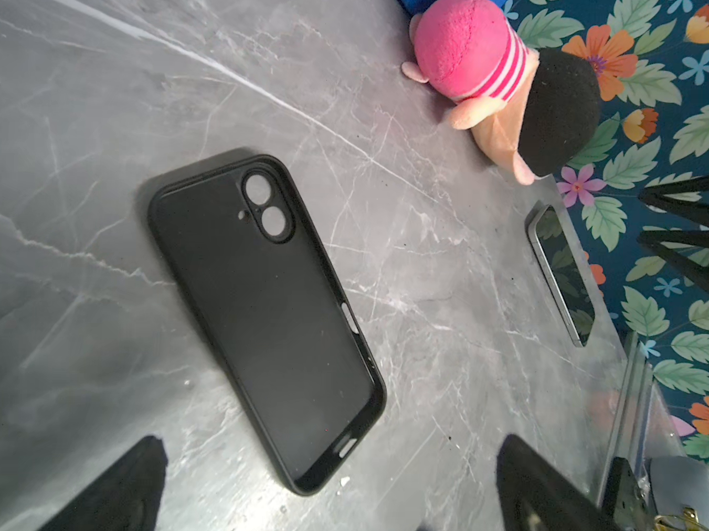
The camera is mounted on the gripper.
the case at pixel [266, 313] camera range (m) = 0.177
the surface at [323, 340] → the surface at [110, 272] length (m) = 0.107
